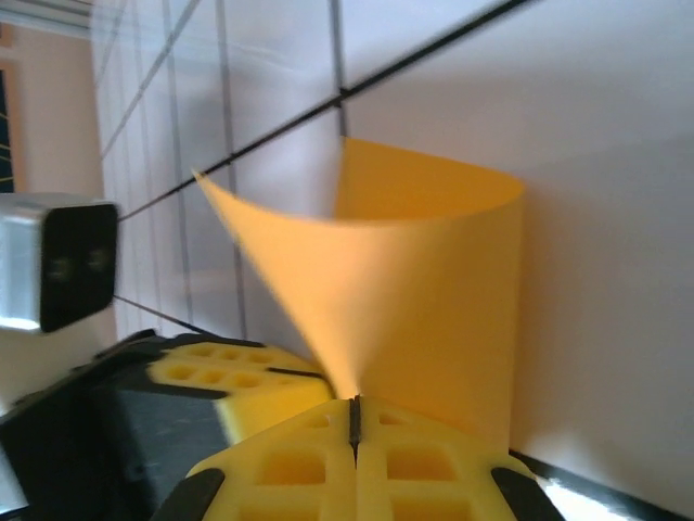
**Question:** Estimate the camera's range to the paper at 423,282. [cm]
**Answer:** 9.6 centimetres

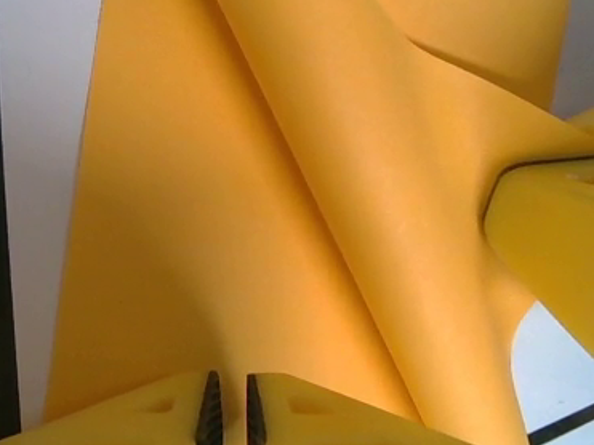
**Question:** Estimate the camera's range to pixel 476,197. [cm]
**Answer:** 11.9 centimetres

